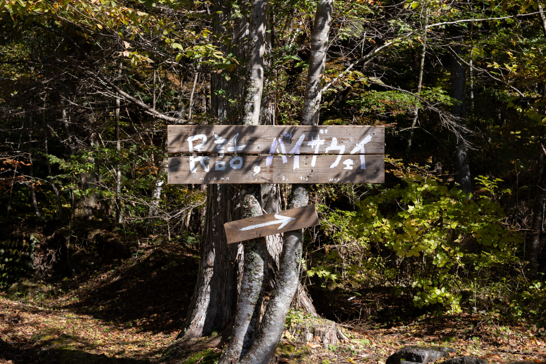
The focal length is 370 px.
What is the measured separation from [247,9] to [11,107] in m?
6.84

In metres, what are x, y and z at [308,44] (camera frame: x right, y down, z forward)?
(0.55, -2.16, 5.84)

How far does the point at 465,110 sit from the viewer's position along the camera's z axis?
385 inches

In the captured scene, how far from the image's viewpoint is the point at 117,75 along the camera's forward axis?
1008 cm

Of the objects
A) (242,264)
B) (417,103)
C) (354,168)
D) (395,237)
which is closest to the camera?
(354,168)

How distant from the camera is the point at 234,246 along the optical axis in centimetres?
447

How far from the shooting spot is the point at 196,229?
11.4 meters

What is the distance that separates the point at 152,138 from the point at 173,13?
428 centimetres

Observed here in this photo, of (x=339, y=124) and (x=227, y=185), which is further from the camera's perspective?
(x=339, y=124)

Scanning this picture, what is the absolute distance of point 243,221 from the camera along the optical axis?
2.98 m

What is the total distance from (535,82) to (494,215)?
101 inches

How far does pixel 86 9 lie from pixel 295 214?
11.7ft

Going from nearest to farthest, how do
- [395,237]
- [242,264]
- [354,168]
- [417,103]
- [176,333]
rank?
[354,168], [242,264], [395,237], [176,333], [417,103]

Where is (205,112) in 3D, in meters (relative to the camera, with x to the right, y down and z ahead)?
(-1.49, -1.54, 8.16)

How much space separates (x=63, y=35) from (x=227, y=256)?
6.20 meters

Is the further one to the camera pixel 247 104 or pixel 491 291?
pixel 491 291

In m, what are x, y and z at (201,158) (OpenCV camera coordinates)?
(-0.57, -0.19, 2.93)

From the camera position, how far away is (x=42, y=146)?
12703 millimetres

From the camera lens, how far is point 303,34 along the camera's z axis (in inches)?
255

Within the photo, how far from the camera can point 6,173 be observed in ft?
45.0

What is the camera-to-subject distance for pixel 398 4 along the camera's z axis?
19.3 feet

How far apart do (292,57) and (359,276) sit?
4.36 metres

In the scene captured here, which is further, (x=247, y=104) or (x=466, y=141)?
(x=466, y=141)
